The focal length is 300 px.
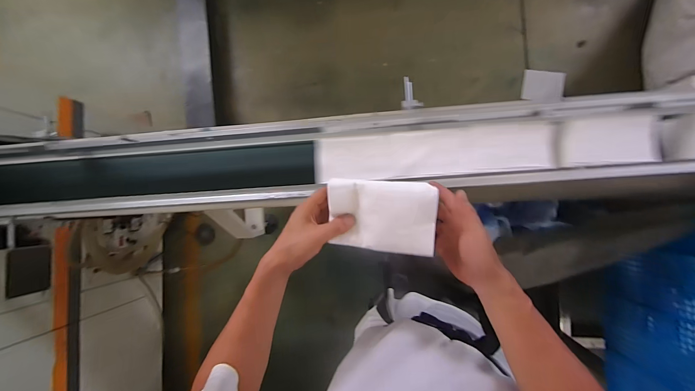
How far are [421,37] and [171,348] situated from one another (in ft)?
6.876

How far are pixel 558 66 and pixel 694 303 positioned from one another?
1463 millimetres

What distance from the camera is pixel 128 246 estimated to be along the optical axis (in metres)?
1.357

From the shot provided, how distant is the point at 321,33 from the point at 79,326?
5.480ft

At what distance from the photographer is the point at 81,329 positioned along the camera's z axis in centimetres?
117.6

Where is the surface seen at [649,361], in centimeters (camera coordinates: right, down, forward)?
(73.9, 40.6, 74.2)

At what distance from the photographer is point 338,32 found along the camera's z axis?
1.557 m

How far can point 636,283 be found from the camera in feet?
2.618

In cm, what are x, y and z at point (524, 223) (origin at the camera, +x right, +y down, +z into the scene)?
(44.2, 6.9, 75.8)

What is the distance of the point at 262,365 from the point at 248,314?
0.081 m

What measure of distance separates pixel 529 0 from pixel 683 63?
2.593 ft

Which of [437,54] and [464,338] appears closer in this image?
[464,338]

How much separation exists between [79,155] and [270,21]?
1.283 m

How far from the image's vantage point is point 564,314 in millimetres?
1465

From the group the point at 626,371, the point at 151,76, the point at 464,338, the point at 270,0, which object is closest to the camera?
the point at 464,338

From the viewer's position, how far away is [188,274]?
1708mm

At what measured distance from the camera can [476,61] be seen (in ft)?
4.762

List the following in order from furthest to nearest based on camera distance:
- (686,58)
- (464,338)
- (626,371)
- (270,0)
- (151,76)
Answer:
(151,76) > (270,0) > (686,58) > (626,371) > (464,338)

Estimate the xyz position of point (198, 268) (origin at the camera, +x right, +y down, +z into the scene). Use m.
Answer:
(-0.854, 0.420, 1.731)

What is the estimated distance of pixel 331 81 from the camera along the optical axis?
159.8cm

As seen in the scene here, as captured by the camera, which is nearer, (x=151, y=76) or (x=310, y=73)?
(x=310, y=73)

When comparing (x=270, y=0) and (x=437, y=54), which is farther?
(x=270, y=0)

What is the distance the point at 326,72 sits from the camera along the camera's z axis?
62.19 inches
